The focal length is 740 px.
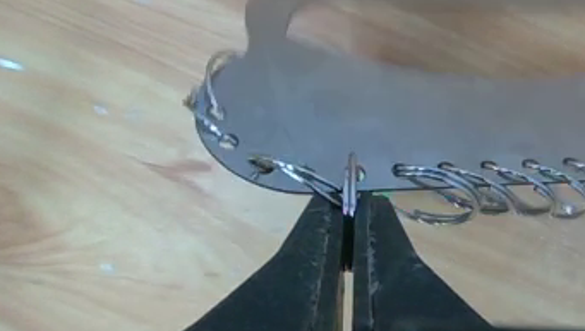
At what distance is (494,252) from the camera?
0.23 meters

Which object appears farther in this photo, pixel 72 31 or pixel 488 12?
pixel 72 31

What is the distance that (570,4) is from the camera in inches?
8.51

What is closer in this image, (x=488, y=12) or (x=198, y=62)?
(x=488, y=12)

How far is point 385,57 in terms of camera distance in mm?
231

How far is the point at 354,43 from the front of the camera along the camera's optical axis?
0.23 meters

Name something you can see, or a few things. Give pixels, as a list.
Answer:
- keyring (486, 102)

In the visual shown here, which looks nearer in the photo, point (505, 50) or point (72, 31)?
point (505, 50)

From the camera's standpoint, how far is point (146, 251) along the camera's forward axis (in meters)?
0.26

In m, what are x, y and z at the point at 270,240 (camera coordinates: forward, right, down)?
(0.246, -0.007, 0.025)

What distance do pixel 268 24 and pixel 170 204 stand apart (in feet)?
0.23

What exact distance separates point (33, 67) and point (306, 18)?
98 mm

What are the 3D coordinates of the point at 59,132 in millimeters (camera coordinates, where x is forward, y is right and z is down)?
(261, -80, -12)

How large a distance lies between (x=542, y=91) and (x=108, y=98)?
14.3cm

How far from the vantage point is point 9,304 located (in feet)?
0.89

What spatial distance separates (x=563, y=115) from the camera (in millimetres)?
215

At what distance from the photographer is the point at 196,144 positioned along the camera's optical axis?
0.25m
